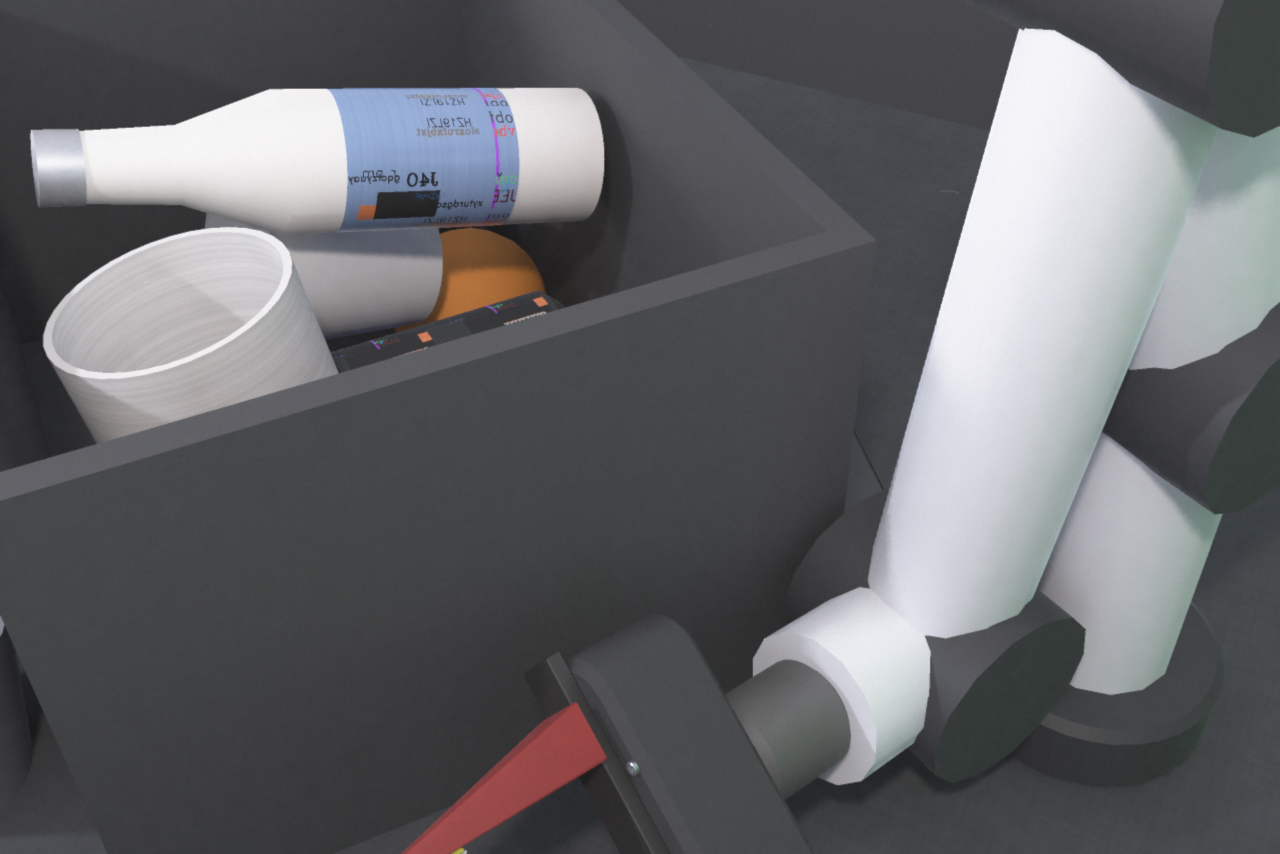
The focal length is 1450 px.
Q: Which lies at the greater depth: pixel (1214, 524) or pixel (861, 56)? Reply in plain English.
A: Out of pixel (1214, 524) and pixel (861, 56), the one further from the camera is pixel (861, 56).
Q: What depth does the camera see the bottle at (346, 160) at? Reply in plain English.
A: The camera sees the bottle at (346, 160) at a depth of 59 centimetres.
Q: How far off is pixel (35, 769) from whoever took this picture? Reply in plain English.
A: Pixel (35, 769) sits 60 centimetres from the camera.
Q: How far back from the lens is pixel (778, 59)? Reply in plain English.
A: From the lens, pixel (778, 59) is about 292 centimetres away.
Q: What distance is pixel (1161, 580) from the camera at? Reply in plain English.
A: The photo places pixel (1161, 580) at a depth of 54 centimetres.
Q: Give the depth of pixel (934, 489) relative to the camera. Reply in plain English.
A: The range from the camera to pixel (934, 489) is 49 centimetres.
